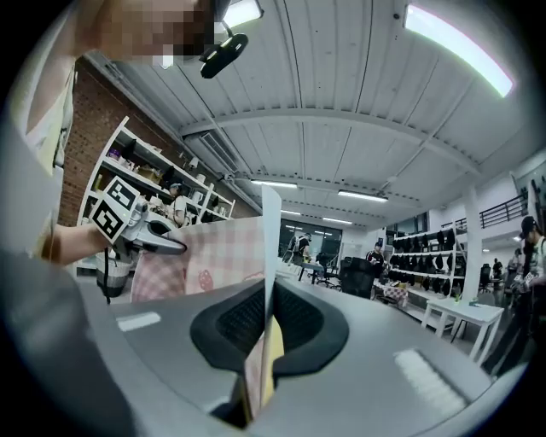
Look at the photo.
Give an estimate of the distance between pixel [348, 246] and pixel [239, 242]. Use feet. -> 16.6 ft
Does the camera see pixel [219, 176] at a greater distance than the cloth seen at [222, 251]? -> yep
Who is nearer to the camera, pixel [229, 162] or pixel [328, 280]? -> pixel [229, 162]
